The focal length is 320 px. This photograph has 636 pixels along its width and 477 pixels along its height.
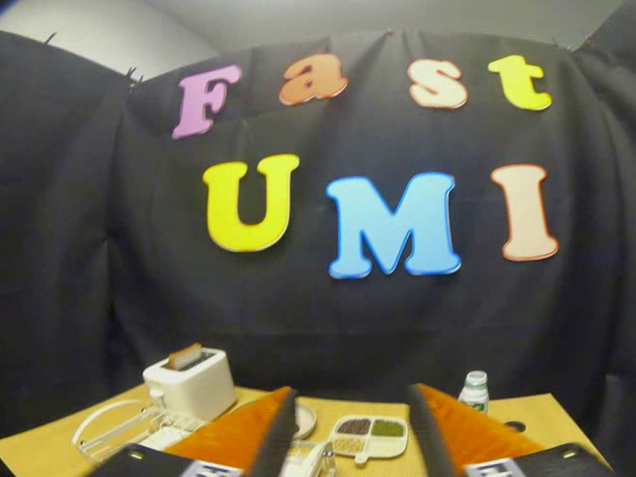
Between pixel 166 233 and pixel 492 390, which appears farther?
pixel 166 233

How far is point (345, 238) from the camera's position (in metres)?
0.82

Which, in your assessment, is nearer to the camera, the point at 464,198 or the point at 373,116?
the point at 464,198

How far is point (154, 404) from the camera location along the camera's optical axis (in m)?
0.50

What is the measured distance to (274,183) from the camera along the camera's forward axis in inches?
34.44

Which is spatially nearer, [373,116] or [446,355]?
[446,355]

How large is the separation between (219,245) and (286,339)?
0.36m

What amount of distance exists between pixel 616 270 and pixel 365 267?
729mm

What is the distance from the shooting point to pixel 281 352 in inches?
32.77

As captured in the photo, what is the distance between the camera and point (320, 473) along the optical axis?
38.3cm

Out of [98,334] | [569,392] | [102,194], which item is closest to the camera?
[569,392]

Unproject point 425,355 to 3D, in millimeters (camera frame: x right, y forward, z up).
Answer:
(275, 746, -350)

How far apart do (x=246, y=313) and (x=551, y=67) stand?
4.504ft

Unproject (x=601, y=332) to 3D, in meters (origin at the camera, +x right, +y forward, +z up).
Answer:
(0.785, 0.589, -0.285)

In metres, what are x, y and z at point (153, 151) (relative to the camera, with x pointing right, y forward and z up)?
(-0.575, 0.965, 0.353)

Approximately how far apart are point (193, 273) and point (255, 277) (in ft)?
0.67

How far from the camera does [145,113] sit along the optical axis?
99.0 cm

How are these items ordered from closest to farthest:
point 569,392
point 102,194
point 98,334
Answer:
point 569,392, point 98,334, point 102,194

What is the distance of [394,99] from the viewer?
832mm

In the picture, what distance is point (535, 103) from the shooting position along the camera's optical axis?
28.90 inches

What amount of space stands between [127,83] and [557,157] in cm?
156.4

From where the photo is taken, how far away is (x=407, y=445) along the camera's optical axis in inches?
18.43

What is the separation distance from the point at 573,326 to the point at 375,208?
0.68 meters
